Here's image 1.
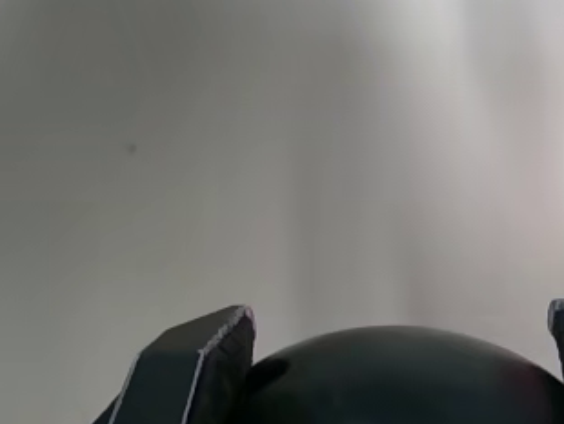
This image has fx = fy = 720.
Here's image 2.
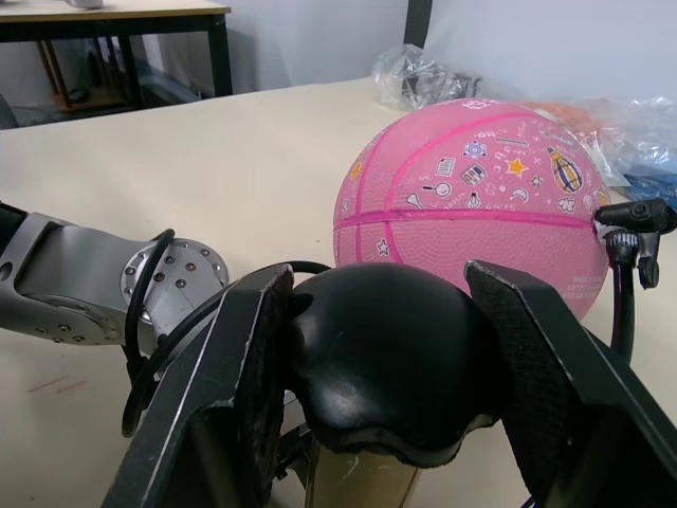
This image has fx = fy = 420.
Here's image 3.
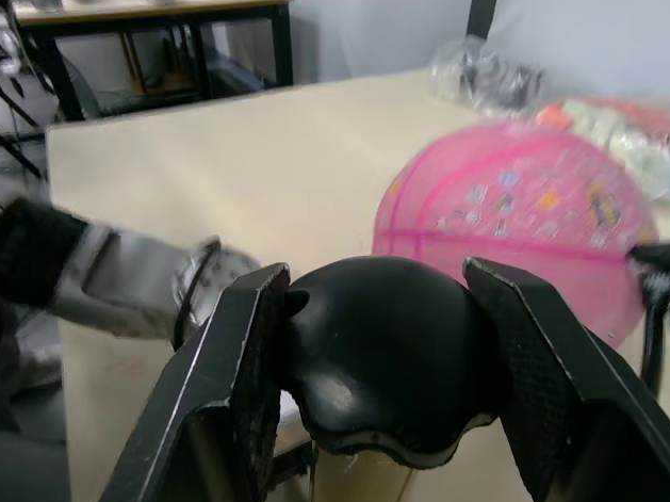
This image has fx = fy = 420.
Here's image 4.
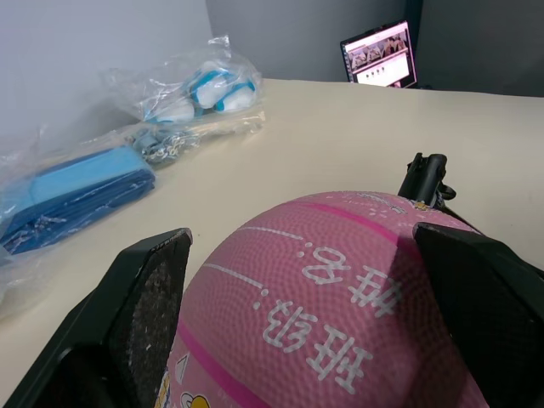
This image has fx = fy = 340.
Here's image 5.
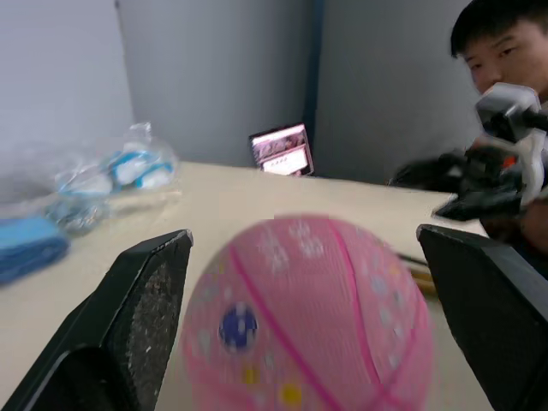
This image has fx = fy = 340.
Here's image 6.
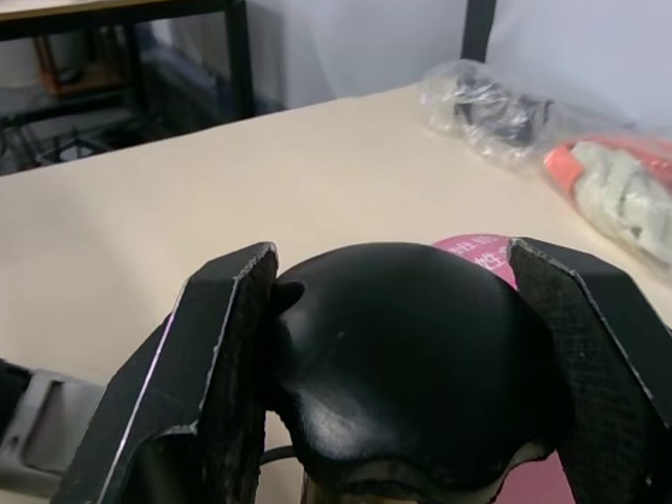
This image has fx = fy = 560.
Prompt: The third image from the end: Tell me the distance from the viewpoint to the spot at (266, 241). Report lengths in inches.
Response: 4.3 in

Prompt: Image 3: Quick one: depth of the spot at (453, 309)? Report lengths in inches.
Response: 3.2 in

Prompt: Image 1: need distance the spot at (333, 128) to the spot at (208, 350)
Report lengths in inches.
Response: 6.4 in

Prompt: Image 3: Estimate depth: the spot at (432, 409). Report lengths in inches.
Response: 2.7 in

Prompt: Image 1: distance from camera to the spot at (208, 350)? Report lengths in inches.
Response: 3.0 in

